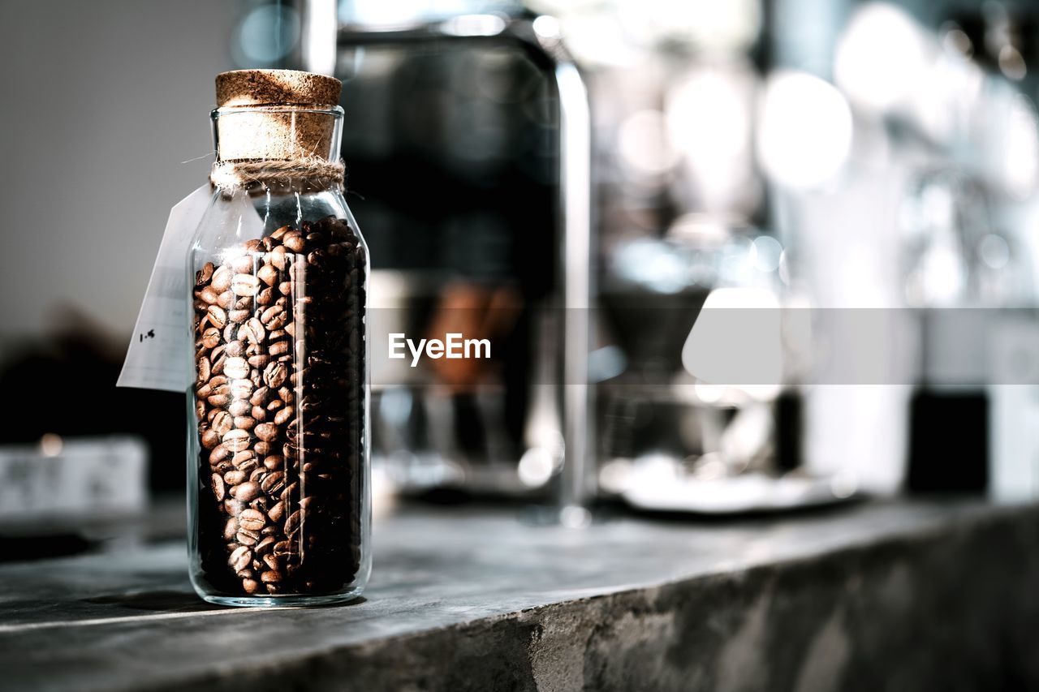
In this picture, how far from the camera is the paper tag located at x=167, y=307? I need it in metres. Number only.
0.759

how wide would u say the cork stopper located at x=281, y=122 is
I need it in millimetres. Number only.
52

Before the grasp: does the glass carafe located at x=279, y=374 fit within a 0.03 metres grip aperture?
no

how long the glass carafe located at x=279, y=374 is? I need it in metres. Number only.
0.217

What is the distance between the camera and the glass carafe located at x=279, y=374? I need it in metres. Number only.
0.700

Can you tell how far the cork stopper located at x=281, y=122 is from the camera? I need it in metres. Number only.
0.728

